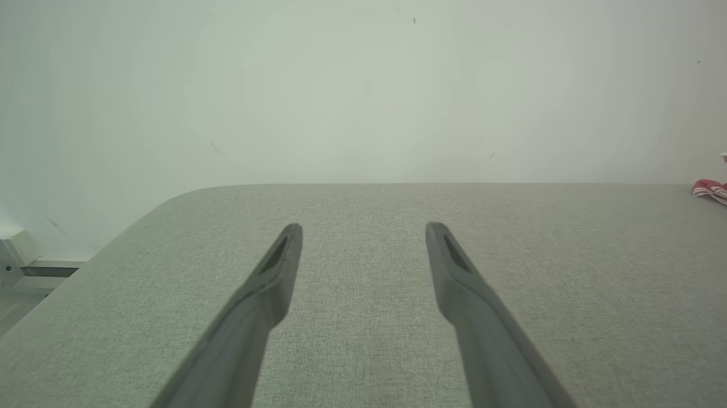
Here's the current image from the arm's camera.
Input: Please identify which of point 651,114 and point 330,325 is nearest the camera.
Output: point 330,325
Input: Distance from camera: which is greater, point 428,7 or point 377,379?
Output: point 428,7
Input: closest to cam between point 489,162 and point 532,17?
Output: point 532,17
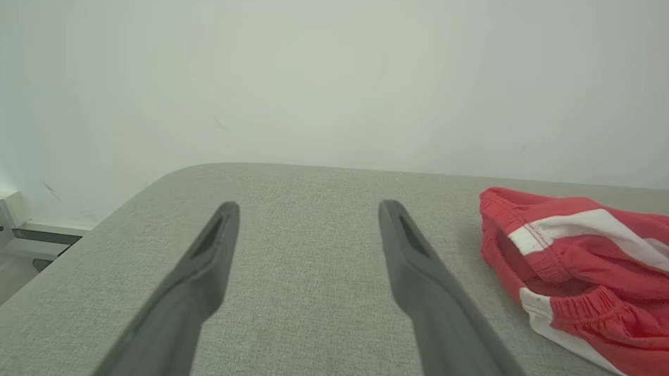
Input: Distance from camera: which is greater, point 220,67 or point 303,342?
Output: point 220,67
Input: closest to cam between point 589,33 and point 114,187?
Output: point 589,33
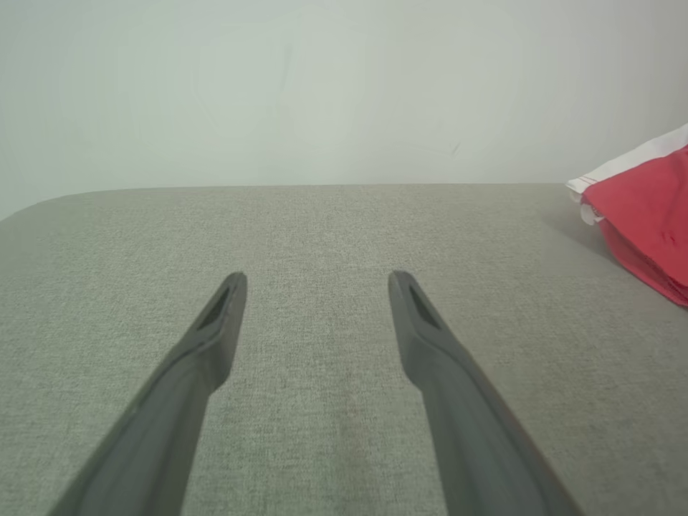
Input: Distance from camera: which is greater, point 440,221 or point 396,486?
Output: point 440,221
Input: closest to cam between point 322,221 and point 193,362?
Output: point 193,362
